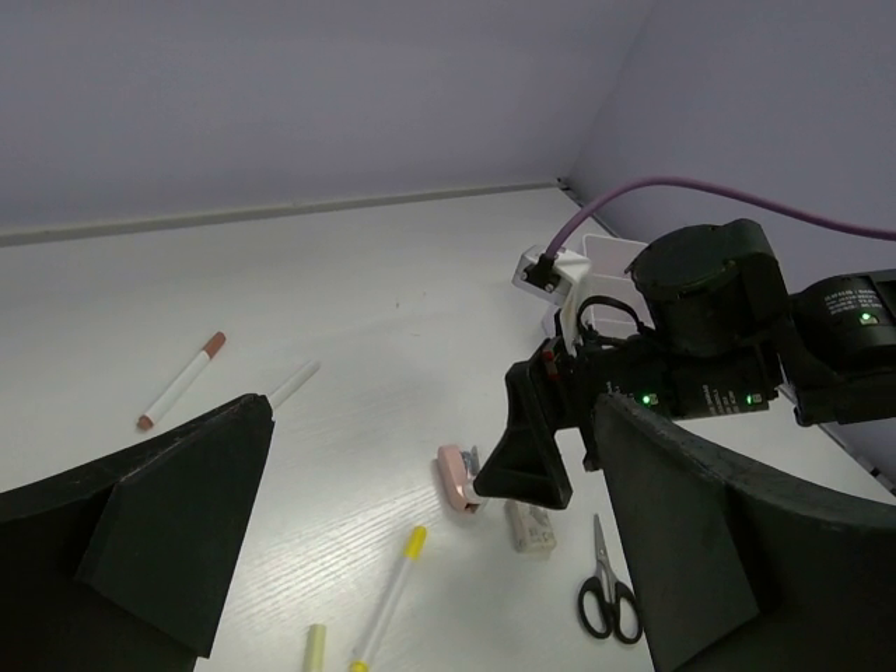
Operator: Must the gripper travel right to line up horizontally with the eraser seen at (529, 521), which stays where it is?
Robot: yes
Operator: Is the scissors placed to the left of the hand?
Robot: no
